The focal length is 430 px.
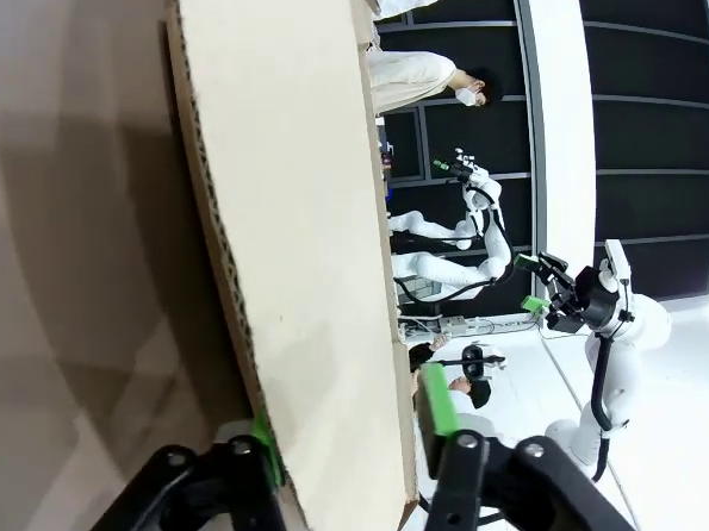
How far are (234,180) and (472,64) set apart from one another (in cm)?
464.3

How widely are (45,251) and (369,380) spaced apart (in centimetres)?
14.8

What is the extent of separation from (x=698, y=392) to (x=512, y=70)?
3828 millimetres

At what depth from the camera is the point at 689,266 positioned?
4463mm

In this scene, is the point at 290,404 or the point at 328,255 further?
the point at 328,255

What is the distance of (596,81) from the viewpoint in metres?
3.824

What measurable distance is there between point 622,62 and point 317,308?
5137mm

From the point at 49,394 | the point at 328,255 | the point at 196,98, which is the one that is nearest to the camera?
the point at 196,98

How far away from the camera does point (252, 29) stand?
0.102m

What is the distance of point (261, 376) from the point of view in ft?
0.351

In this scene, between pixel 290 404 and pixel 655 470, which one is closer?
pixel 290 404

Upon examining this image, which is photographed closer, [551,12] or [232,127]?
[232,127]

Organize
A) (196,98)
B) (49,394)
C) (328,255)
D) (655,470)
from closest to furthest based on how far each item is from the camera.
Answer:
(196,98), (49,394), (328,255), (655,470)

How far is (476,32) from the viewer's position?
3.922 metres

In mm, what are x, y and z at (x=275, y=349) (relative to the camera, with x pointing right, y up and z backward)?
(-22, -23, -116)

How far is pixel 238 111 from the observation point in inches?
3.93

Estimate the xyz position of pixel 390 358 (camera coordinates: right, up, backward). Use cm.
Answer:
(2.0, -5.1, -23.1)

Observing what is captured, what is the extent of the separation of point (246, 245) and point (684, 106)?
568.4 cm

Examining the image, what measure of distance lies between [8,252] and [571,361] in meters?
4.997

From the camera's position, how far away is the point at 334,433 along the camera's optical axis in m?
0.155

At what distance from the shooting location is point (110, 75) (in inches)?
5.73

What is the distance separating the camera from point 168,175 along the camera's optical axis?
193mm

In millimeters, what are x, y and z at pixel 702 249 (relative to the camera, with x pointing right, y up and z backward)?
(4588, 232, -4365)
